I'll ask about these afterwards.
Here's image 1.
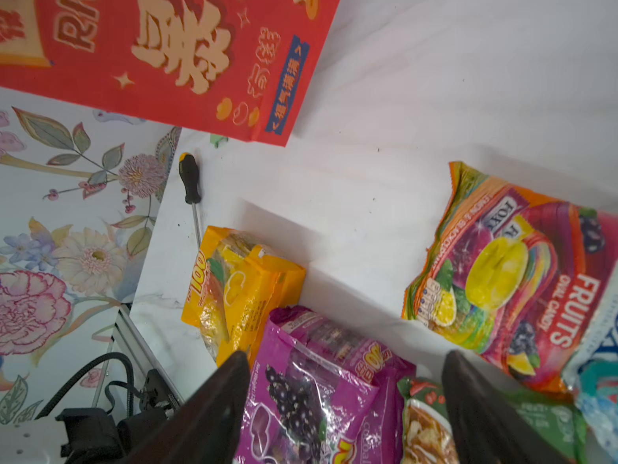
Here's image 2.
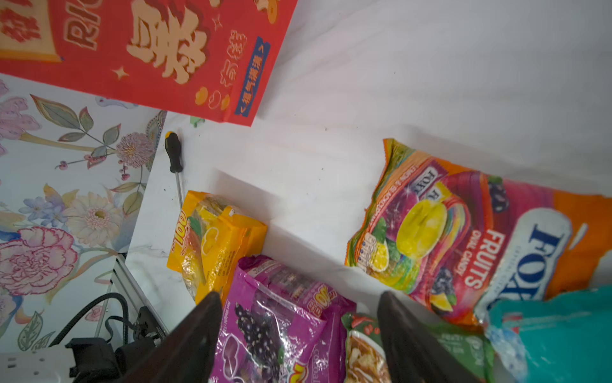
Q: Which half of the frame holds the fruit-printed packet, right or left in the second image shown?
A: right
